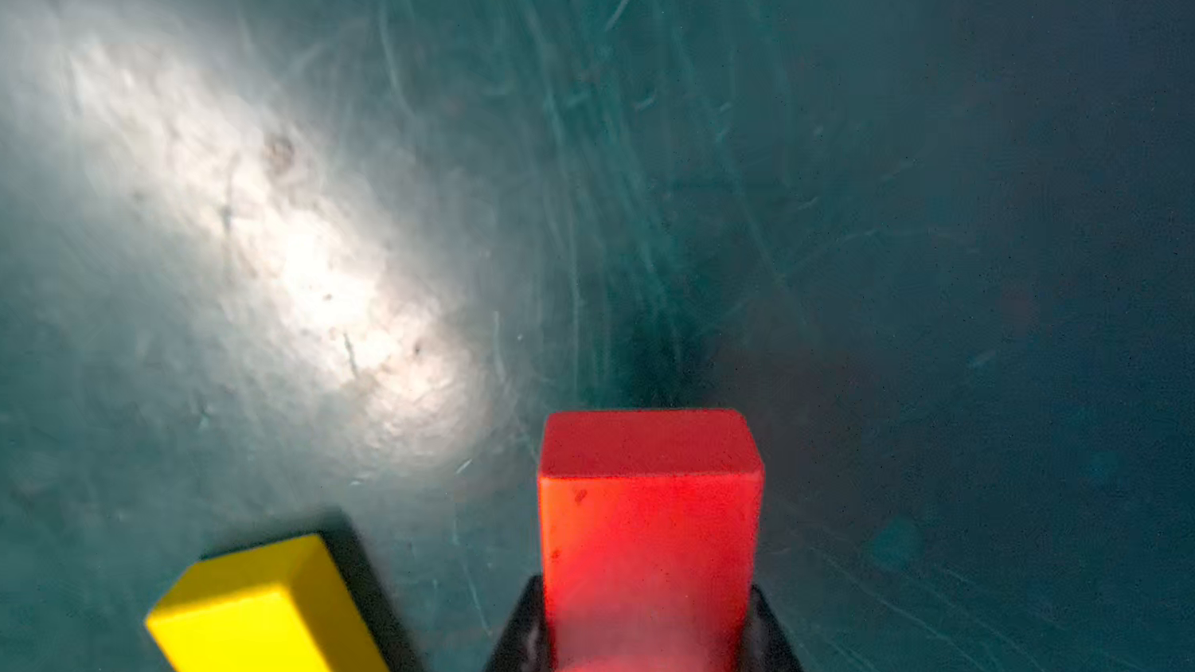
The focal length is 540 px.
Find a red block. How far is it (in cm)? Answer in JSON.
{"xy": [648, 480], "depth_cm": 7.0}
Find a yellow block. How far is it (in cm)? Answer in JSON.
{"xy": [261, 633], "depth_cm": 10.0}
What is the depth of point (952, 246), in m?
0.098
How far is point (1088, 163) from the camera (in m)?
0.094
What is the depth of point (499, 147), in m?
0.089
